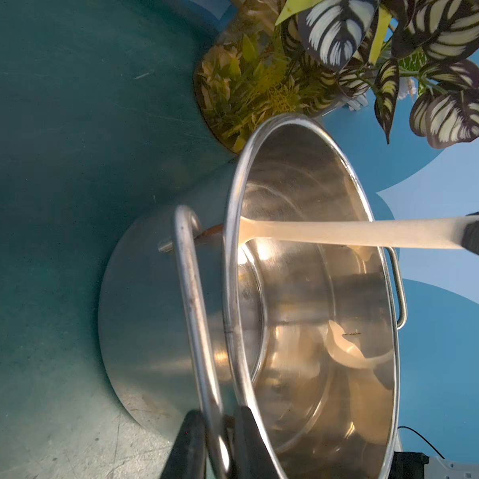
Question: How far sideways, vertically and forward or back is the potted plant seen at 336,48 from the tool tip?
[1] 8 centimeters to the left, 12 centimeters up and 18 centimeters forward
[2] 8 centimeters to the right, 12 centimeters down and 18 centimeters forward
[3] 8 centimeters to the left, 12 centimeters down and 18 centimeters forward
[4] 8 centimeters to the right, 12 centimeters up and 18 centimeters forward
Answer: 4

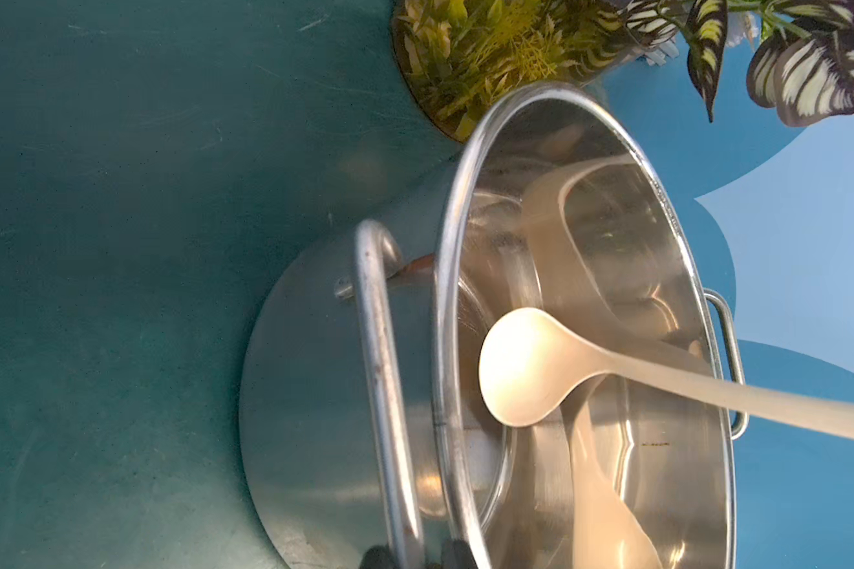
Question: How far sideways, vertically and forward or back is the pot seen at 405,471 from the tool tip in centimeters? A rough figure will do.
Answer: 0 centimeters to the left, 1 centimeter up and 1 centimeter forward

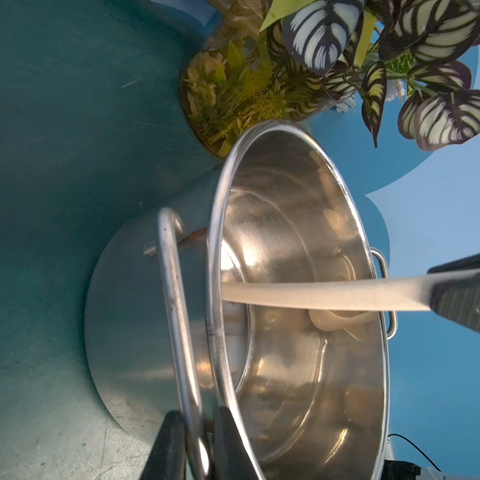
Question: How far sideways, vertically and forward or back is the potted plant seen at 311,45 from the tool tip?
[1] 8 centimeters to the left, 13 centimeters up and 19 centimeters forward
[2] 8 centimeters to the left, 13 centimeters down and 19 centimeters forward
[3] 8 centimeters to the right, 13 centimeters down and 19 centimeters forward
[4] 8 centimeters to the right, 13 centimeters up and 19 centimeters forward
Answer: 4

